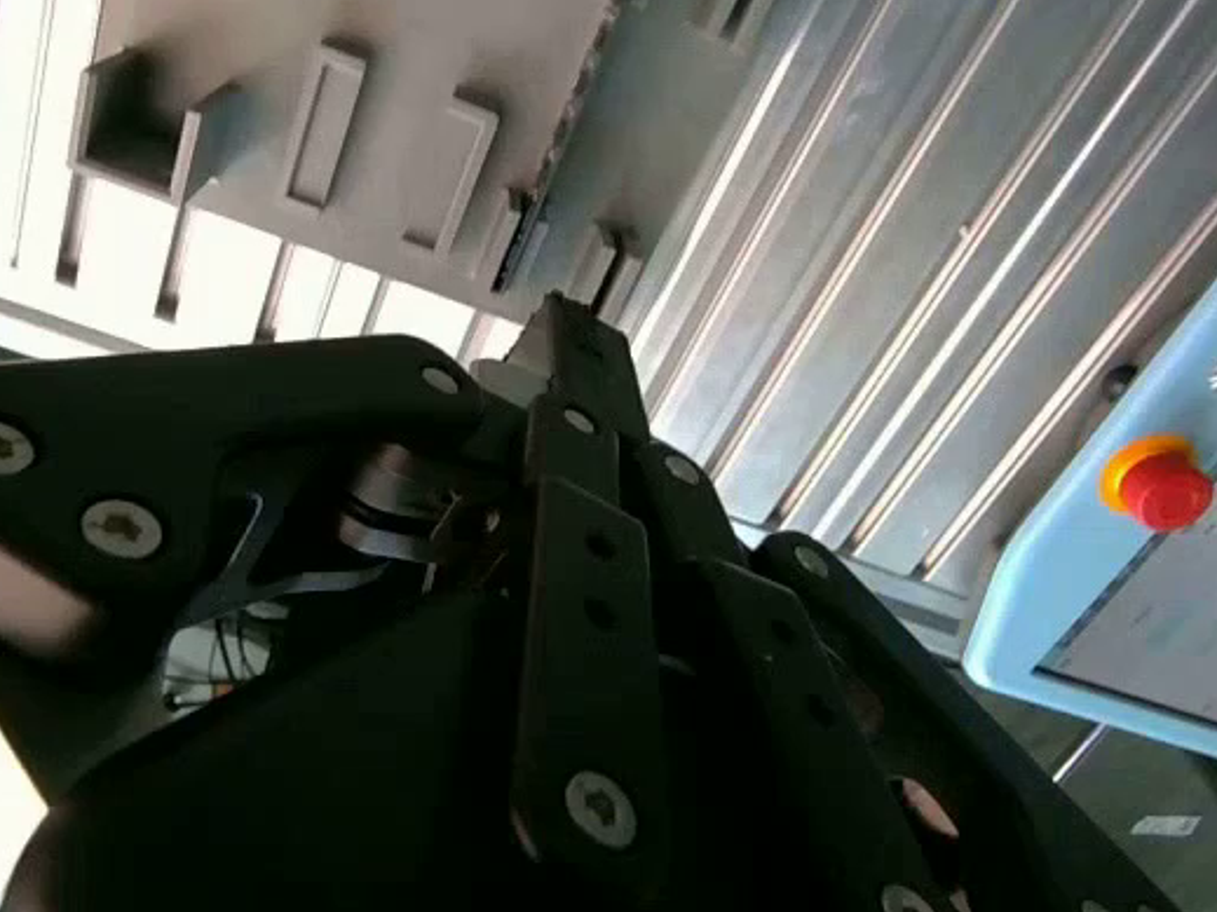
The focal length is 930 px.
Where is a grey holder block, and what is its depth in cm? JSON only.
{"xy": [125, 144], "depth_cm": 32.5}
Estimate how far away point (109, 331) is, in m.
0.379
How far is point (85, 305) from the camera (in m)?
0.372
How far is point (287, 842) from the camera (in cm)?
6.2
